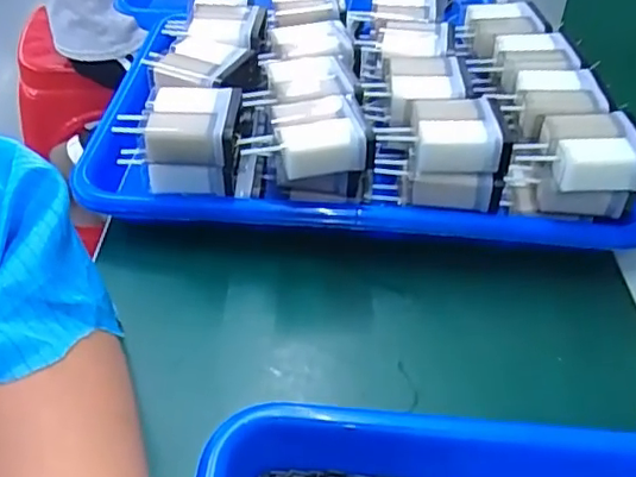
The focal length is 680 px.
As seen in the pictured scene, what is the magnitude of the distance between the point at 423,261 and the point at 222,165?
126 mm

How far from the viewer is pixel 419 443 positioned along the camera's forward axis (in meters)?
0.281

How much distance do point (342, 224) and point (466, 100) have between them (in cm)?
9.7

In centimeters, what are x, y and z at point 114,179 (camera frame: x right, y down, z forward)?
(-11.8, -3.5, 39.0)

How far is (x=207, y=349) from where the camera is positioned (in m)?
0.340

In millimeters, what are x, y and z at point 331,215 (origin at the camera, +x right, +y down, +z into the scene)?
(7, -12, 371)

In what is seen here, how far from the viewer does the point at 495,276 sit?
1.273 ft

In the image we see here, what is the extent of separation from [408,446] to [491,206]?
5.91 inches

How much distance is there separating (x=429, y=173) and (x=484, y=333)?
0.089 m

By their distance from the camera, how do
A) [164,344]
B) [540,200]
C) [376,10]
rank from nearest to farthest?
[164,344] < [540,200] < [376,10]

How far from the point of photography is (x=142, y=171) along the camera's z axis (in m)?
0.382

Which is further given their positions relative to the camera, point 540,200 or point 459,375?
point 540,200

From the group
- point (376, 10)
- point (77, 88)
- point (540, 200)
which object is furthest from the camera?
point (77, 88)

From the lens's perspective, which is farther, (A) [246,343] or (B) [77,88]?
(B) [77,88]

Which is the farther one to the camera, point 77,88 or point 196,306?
point 77,88

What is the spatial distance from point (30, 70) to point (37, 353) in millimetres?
1017

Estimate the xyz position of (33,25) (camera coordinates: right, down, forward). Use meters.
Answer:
(-0.518, -0.388, 1.208)

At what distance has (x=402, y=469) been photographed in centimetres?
28.5

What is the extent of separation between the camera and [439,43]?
42.8 centimetres

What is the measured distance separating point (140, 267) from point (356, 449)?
0.169 m

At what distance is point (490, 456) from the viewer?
11.06 inches

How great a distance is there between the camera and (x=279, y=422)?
0.927 ft

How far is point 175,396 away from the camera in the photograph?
1.044ft
